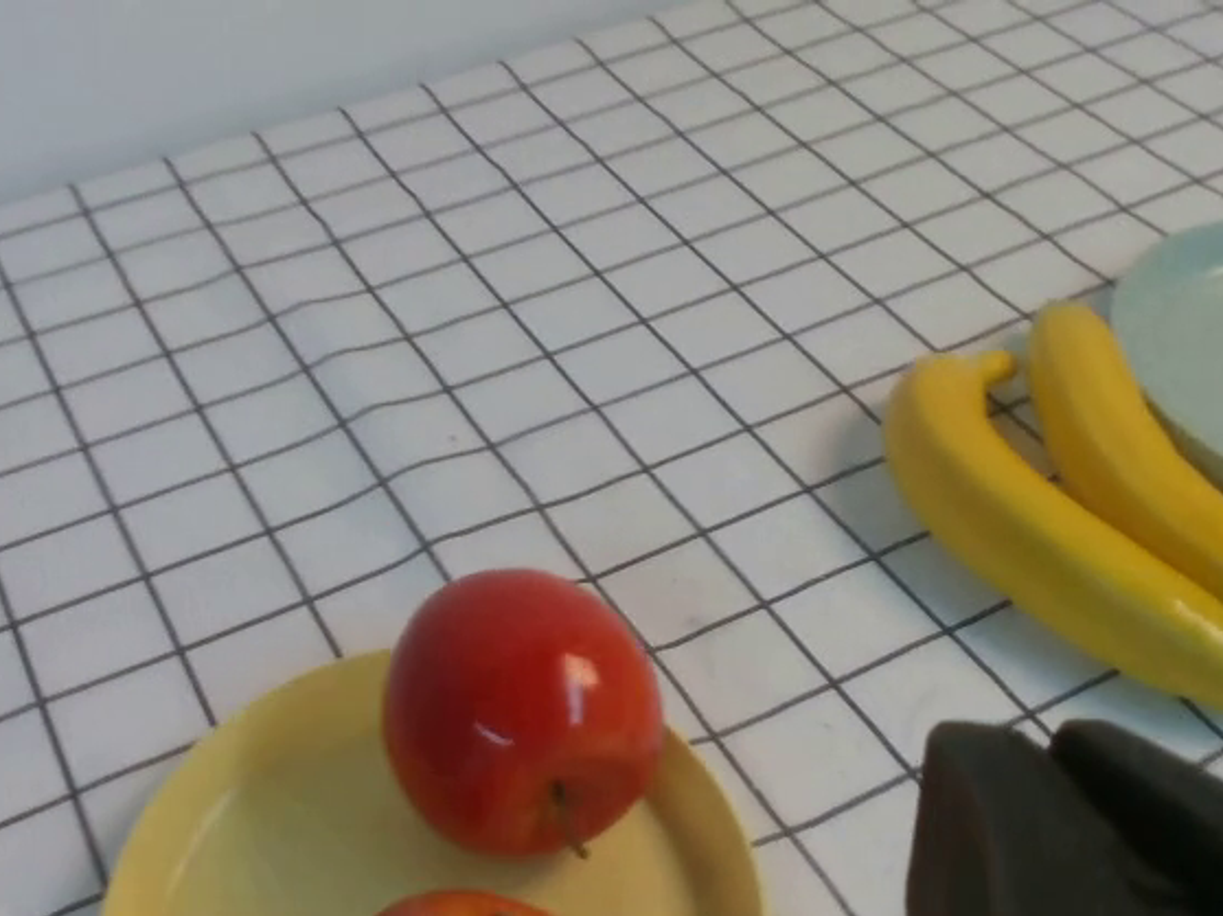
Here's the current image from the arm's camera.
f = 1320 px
To move the banana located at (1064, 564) away from the middle of the image, do I slide it right or left?
Answer:
right
If someone pokes the right side of the banana from the camera's perspective, does it slide closer or farther with respect to the apple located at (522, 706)?
Answer:
closer
Using top-left origin pixel coordinates, which of the banana or the apple has the maximum vertical coordinate?
Answer:
the apple
Starting a slow downward pan at the top of the picture, which would a viewer see before the other: the banana or the apple?
Answer:
the banana
